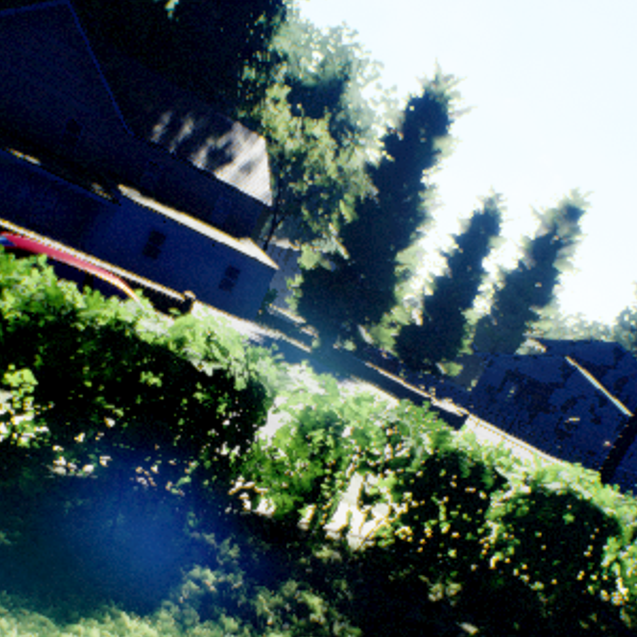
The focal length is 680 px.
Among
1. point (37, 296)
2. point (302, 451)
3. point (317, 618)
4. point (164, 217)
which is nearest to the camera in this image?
point (37, 296)

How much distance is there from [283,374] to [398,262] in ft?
110

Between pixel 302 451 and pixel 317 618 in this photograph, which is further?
pixel 302 451

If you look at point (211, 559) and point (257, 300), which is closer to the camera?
point (211, 559)

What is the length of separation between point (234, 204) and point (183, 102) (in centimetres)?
730

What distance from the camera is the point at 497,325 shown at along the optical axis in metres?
82.1

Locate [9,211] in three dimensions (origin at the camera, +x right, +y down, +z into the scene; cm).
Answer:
(-1734, -583, 3773)

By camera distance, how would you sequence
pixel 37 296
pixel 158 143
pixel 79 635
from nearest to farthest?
pixel 79 635
pixel 37 296
pixel 158 143

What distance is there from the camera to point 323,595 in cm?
612

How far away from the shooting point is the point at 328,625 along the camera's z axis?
5560mm

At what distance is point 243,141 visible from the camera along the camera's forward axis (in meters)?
48.0

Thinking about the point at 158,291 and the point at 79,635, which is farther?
the point at 158,291

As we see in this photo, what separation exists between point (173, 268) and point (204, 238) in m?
2.44

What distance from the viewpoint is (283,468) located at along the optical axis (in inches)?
244

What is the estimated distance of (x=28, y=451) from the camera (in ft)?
16.8

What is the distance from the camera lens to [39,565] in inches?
170

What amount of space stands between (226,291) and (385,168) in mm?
10946

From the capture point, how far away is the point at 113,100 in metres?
39.1

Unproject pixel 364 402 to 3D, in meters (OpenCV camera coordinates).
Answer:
(0.40, 0.81, 6.34)

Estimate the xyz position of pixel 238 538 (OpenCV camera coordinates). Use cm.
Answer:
(-74, 202, 594)

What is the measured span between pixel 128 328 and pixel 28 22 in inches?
1471

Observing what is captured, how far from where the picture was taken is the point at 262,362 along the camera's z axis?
19.7 ft

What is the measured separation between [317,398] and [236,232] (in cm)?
3972
